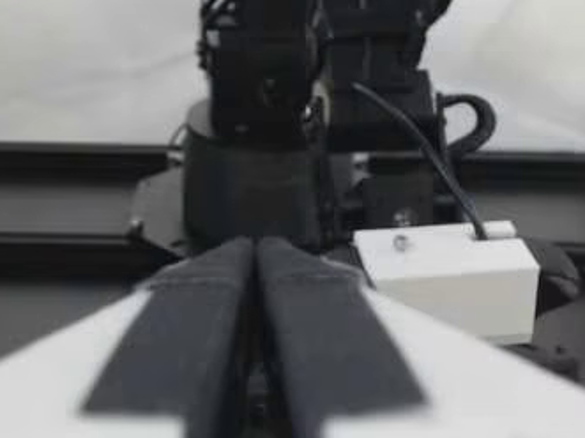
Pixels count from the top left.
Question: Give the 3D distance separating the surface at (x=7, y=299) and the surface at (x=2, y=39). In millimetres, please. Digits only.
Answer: 322

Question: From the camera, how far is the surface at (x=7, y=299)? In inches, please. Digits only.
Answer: 28.5

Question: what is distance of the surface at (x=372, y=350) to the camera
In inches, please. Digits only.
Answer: 3.2

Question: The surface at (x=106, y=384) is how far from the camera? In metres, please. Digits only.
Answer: 0.075

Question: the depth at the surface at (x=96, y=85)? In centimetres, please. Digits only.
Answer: 99.6

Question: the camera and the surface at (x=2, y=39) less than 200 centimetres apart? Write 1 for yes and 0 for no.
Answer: 1

